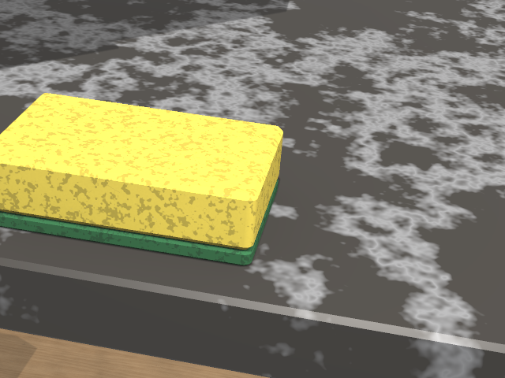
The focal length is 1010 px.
The sponge seen at <140, 177> has a depth from the camera of 0.35 m.
The distance separating the sponge seen at <140, 177> and pixel <182, 240> is roughly 0.03 m.
From the look of it, pixel <450, 130> is 0.49 m from the camera.
Relative to the camera, pixel <165, 167> sits at a depth of 0.36 m.
Pixel <263, 161> lies at roughly 0.37 m from the camera.
Measured point to point, pixel <165, 167> and pixel <237, 207> are 0.03 m apart.
The camera's distance to pixel <182, 240> comes out to 0.36 m.
